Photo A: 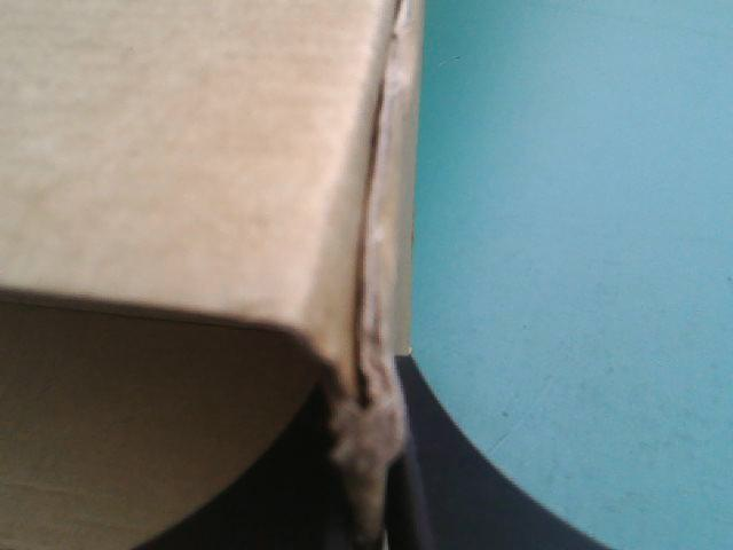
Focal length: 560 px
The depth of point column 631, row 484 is 21.5 cm.
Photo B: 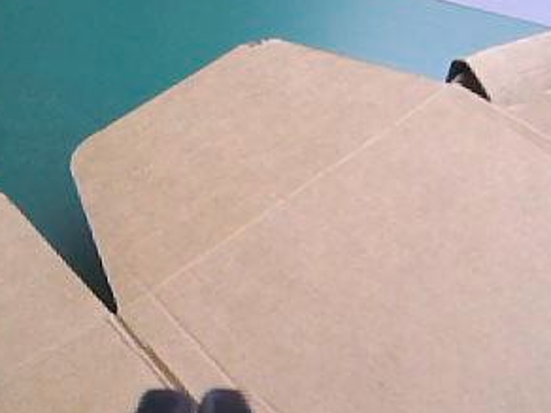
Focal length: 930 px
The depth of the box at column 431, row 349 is 33.8 cm.
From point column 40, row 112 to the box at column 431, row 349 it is 28.2 cm.
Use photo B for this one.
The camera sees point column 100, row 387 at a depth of 35.7 cm.
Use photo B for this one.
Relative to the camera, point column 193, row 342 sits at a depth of 35.8 cm.
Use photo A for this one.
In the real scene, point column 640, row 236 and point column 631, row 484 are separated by 11.3 cm, point to point.
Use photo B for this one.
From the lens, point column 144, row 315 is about 37.1 cm away.
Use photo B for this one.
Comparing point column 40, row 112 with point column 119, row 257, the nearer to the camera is point column 119, row 257.
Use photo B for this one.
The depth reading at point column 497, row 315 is 34.3 cm.
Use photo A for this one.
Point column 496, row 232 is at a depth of 27.8 cm.
